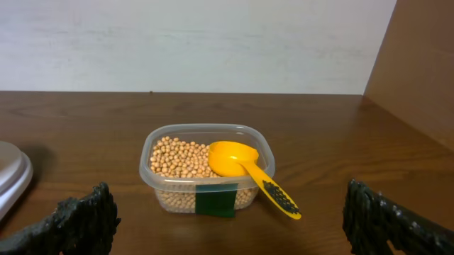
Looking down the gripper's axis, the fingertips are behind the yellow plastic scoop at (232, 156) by 174 mm.
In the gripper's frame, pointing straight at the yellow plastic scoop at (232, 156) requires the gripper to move down.
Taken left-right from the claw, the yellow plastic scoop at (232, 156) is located 8 mm to the right.
